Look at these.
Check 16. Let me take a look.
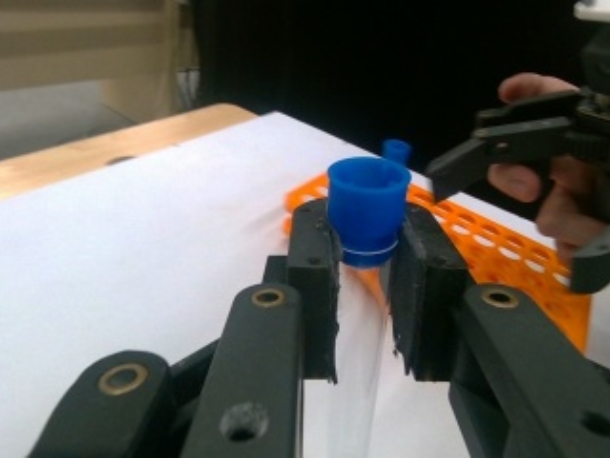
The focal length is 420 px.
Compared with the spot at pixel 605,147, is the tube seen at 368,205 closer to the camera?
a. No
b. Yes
b
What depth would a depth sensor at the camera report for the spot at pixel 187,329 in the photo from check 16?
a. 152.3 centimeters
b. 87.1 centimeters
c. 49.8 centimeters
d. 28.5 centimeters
d
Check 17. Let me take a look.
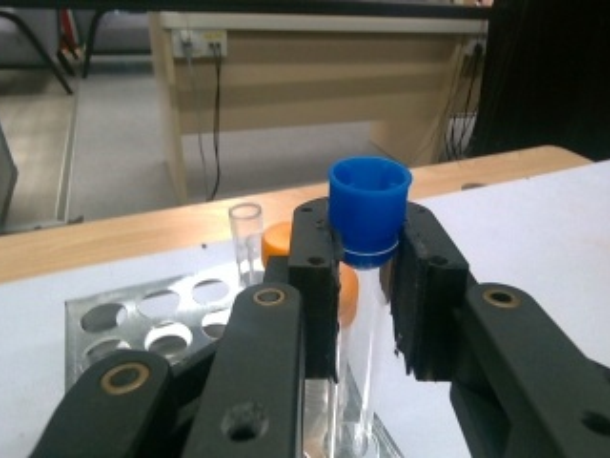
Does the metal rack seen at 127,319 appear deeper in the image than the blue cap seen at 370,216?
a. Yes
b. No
a
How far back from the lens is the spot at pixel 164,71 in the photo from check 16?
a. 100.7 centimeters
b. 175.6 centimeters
b
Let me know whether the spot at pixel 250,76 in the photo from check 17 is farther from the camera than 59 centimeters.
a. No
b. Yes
b
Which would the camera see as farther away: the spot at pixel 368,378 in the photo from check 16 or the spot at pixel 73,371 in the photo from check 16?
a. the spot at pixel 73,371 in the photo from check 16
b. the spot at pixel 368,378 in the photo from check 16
a
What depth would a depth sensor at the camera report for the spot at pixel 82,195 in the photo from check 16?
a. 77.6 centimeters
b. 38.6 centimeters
b
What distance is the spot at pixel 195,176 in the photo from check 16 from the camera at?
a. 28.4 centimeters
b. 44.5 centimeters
b
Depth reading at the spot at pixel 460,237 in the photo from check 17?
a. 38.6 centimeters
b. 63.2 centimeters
a
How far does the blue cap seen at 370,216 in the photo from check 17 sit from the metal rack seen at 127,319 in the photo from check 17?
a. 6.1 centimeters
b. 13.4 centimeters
b
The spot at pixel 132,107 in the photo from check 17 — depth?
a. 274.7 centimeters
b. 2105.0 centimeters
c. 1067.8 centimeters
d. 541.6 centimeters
a
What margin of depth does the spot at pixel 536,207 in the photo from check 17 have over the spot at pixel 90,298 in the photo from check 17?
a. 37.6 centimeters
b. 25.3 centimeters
b
